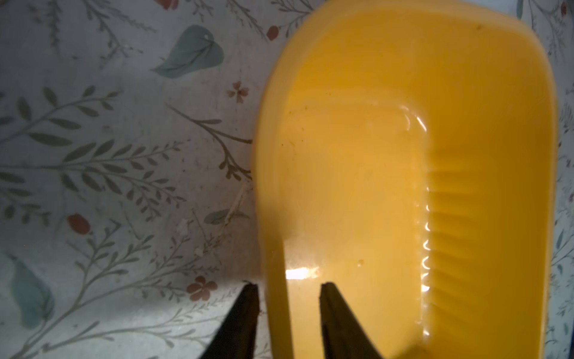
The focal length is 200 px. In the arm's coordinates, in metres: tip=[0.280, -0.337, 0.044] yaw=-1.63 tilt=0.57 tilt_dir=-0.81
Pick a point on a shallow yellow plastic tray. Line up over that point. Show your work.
Shallow yellow plastic tray: at (405, 144)
Going straight down, the gripper lands at: (267, 264)
Gap right in the image ≈ 0.094 m
Gap up in the image ≈ 0.070 m
Image right, in the arm's axes = (cos(yaw), sin(yaw)) = (cos(-1.63), sin(-1.63)) = (-0.059, -0.998)
Image up, in the arm's axes = (-sin(yaw), cos(yaw)) = (0.998, -0.059)
Move = gap right × image right + gap up × image up = 0.094 × (-0.059, -0.998) + 0.070 × (0.998, -0.059) = (0.064, -0.098) m
Goal = tip + move = (0.280, -0.337) + (0.064, -0.098) = (0.344, -0.435) m
Length of the move = √(0.064² + (-0.098)²) = 0.117 m
Lined up before the move (within 0.02 m)? 0.117 ≥ 0.02, so no
